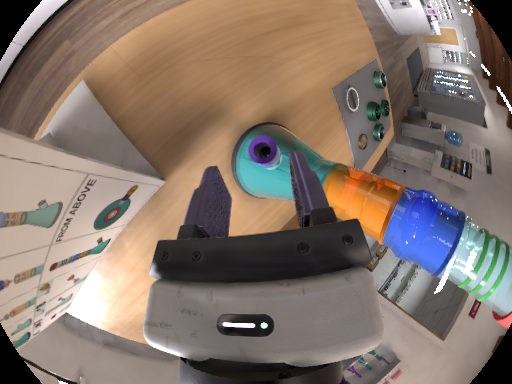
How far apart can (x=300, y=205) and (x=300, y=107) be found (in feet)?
0.827

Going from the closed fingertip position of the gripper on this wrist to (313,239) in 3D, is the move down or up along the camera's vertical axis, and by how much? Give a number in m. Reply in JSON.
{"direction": "down", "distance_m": 0.029}

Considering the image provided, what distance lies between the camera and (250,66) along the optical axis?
0.209 m

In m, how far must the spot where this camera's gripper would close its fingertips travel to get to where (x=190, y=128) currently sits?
0.137

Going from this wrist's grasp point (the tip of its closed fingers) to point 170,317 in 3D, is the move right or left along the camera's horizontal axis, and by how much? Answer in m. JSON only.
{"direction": "left", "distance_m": 0.033}

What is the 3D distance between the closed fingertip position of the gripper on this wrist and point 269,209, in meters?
0.196

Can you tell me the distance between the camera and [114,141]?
0.159 metres

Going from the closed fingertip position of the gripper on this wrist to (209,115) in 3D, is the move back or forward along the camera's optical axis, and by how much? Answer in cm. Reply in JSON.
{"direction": "forward", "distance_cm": 8.1}

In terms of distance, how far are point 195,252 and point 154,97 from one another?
0.203 m

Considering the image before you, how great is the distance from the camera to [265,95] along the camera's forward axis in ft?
0.781

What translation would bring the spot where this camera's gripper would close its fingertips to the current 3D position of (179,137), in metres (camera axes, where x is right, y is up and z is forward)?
(-0.101, 0.061, 0.073)

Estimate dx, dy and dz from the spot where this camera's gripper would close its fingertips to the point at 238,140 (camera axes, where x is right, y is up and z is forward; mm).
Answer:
(-26, 62, 106)

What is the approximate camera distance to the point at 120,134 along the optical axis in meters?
0.161

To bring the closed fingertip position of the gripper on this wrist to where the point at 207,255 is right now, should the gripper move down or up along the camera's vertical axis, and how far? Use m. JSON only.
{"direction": "down", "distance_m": 0.037}

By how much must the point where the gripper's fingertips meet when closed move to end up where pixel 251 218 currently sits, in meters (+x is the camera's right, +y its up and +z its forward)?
(-0.009, -0.058, 0.177)

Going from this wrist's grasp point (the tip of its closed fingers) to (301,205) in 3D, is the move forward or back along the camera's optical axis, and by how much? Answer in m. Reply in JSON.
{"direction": "back", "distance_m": 0.046}

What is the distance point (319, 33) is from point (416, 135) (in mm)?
3656

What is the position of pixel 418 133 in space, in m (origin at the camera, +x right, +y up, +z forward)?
(3.105, 1.118, 2.130)

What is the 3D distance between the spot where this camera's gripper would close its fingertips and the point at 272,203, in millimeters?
193

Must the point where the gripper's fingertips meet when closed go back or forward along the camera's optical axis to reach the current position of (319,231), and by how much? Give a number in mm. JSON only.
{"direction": "back", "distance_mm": 68}
